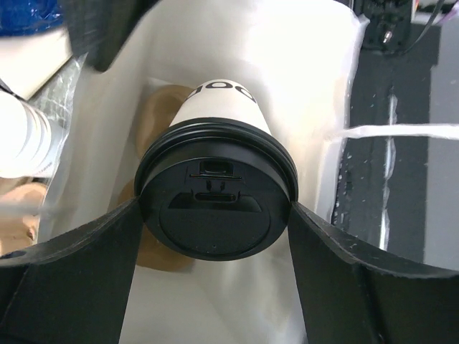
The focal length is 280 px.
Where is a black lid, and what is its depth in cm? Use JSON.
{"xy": [216, 186], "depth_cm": 13.3}
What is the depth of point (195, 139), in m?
0.129
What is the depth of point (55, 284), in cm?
7.0
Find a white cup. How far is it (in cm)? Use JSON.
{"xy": [220, 98], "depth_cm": 17.4}
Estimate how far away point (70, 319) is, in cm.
7.8
